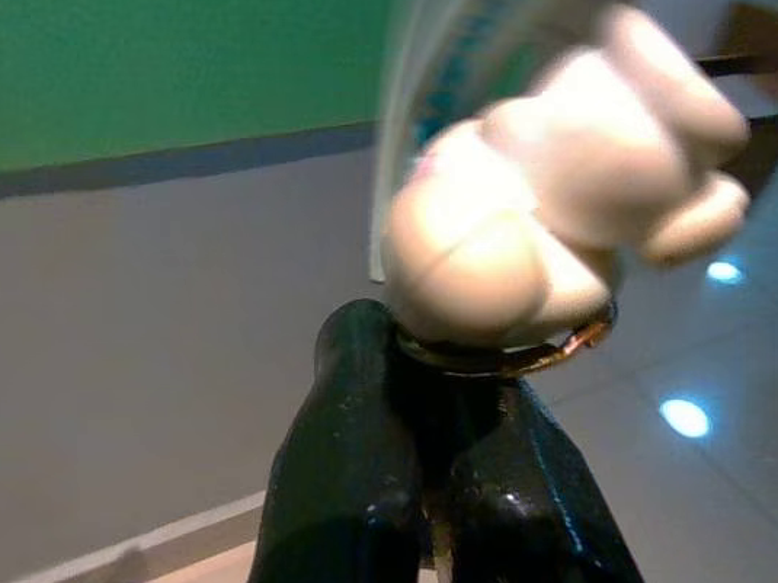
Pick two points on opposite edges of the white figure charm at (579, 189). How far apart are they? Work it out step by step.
True span: about 4.2 cm
Opposite edges: (400, 322), (715, 90)
Span in the image = sqrt((715 - 400)^2 + (322 - 90)^2) = 391 px
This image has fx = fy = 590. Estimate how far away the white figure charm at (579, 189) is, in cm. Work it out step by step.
Depth = focal length * true span / span in the image = 590 * 4.2 / 391 = 6.3 cm
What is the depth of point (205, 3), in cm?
34.4
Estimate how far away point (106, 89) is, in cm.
35.4
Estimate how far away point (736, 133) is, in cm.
6.4
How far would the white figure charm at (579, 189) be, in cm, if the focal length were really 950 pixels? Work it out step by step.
Depth = focal length * true span / span in the image = 950 * 4.2 / 391 = 10.2 cm
